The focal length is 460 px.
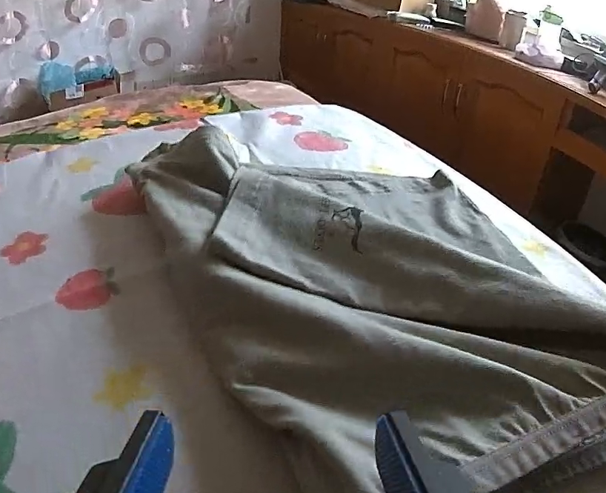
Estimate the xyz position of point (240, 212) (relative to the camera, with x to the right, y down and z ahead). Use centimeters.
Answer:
(-3.4, -1.9, 24.8)

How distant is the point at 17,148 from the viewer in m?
1.021

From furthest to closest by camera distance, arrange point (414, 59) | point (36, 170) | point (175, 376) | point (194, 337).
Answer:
point (414, 59) → point (36, 170) → point (194, 337) → point (175, 376)

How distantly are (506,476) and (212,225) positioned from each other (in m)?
0.185

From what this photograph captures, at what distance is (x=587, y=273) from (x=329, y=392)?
0.230 meters

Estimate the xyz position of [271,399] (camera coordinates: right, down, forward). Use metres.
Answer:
(-0.012, 0.057, 0.164)

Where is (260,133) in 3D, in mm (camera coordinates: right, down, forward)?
(-38, -106, 415)

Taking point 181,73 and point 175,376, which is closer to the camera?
point 175,376

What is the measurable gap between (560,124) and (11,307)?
131.3 centimetres

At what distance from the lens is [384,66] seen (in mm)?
1636

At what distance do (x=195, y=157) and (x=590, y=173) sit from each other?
152.4cm

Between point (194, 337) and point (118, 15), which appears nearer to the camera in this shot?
point (194, 337)

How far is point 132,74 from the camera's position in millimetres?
1848

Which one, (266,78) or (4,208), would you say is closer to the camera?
(4,208)

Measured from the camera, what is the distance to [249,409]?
169mm

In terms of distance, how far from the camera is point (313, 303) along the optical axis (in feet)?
0.630

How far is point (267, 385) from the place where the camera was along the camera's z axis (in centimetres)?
17.1

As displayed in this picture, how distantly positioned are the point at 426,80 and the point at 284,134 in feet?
4.129

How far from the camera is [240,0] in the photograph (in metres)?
1.907

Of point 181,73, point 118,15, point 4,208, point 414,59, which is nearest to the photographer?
point 4,208

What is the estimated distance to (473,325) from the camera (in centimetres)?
19.8

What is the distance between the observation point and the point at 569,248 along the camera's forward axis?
131.6cm

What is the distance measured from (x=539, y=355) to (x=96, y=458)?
0.183 meters
